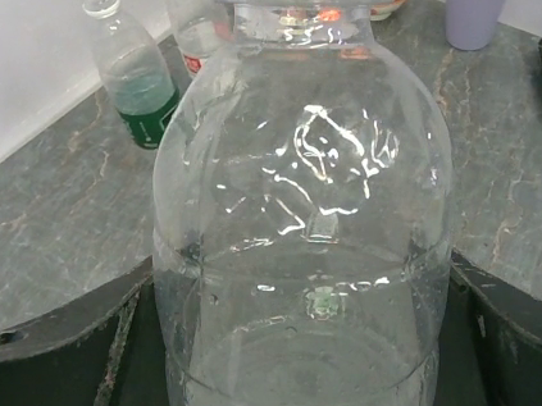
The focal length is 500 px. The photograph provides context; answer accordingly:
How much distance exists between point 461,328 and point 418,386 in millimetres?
18

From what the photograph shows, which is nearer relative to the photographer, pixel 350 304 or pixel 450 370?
pixel 350 304

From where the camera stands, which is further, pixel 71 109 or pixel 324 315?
pixel 71 109

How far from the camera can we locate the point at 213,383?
8.7 centimetres

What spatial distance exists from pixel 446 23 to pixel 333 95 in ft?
2.141

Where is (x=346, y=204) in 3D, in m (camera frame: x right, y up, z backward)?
(0.011, 0.000, -0.074)

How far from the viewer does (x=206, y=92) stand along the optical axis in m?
0.086

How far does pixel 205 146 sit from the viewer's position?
0.264 ft

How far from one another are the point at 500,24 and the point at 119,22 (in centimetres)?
51.2

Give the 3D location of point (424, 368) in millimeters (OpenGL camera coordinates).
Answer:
(29, -31, -94)

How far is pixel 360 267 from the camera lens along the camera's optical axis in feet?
0.252

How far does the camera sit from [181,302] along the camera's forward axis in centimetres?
8.6

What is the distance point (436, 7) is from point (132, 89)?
0.467 m

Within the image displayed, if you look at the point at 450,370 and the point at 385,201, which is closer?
the point at 385,201

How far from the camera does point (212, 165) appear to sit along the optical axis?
79 millimetres

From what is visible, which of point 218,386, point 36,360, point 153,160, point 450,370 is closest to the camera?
point 36,360

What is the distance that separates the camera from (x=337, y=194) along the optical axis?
74 mm

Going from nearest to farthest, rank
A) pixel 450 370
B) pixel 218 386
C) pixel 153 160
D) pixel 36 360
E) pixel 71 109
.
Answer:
1. pixel 36 360
2. pixel 218 386
3. pixel 450 370
4. pixel 153 160
5. pixel 71 109

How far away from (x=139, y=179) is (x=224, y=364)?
1.797ft

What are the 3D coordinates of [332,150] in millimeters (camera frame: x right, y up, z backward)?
(9, 8, -75)

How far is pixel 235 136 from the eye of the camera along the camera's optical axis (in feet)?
0.255

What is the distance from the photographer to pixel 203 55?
0.554m
